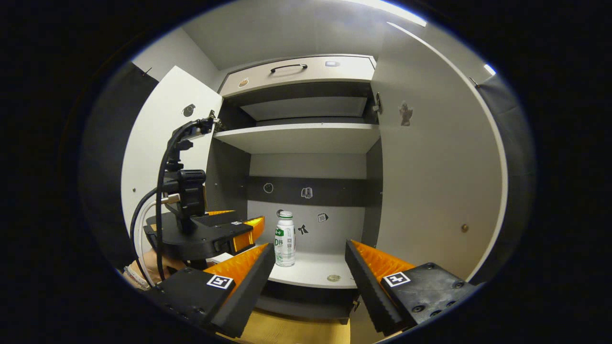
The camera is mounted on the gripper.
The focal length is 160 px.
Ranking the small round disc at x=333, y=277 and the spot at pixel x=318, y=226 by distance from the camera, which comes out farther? That would be the spot at pixel x=318, y=226.
